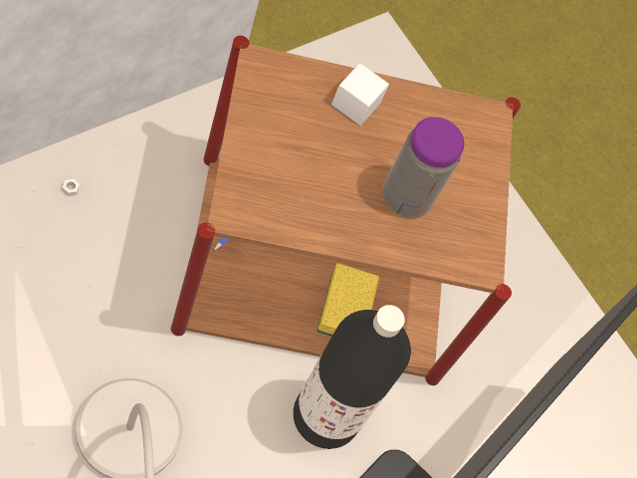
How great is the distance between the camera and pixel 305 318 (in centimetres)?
161.3

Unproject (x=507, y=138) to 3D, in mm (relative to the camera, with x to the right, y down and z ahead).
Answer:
(225, -119, 1480)

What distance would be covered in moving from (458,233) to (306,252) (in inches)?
7.07

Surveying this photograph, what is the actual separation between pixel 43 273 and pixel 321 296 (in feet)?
1.180

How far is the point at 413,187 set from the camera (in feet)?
4.397

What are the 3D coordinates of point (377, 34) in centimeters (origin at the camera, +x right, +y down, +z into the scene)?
(8.9, -30.6, 186.1)

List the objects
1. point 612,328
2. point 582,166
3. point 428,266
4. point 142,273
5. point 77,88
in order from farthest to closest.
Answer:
point 582,166, point 77,88, point 142,273, point 428,266, point 612,328

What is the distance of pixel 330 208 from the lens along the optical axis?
1.385 metres

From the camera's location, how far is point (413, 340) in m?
1.632

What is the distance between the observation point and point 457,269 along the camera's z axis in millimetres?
1384

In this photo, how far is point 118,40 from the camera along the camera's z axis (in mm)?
2119

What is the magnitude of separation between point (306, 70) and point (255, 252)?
0.289 m

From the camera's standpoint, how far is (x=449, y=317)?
166.9 cm

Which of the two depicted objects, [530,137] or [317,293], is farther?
[530,137]

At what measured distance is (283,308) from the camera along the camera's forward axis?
5.293 ft

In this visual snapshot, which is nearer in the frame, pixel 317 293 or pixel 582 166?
pixel 317 293

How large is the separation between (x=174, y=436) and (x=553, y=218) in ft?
4.286

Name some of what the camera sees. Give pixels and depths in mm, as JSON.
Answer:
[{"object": "sponge", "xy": [346, 296], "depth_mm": 1607}, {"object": "jar", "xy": [423, 166], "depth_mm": 1306}]
